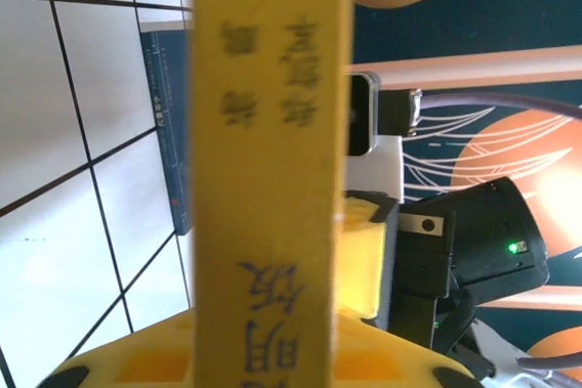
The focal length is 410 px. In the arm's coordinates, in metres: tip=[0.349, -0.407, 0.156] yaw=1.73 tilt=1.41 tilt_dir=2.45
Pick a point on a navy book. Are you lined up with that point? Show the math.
Navy book: at (164, 40)
Going straight down, the gripper lands: left of the picture
Gap right in the picture ≈ 0.186 m
Gap up in the picture ≈ 0.209 m
Picture right, in the arm's axes = (cos(yaw), sin(yaw)) = (cos(1.73), sin(1.73)) = (-0.159, 0.987)
Picture up, in the arm's axes = (-sin(yaw), cos(yaw)) = (-0.987, -0.159)
Move = gap right × picture right + gap up × picture up = 0.186 × (-0.159, 0.987) + 0.209 × (-0.987, -0.159) = (-0.236, 0.150) m
Target = tip + move = (0.349, -0.407) + (-0.236, 0.150) = (0.113, -0.257) m
Distance to move = √((-0.236)² + 0.150²) = 0.280 m
Lined up (within 0.02 m)? 0.280 ≥ 0.02, so no
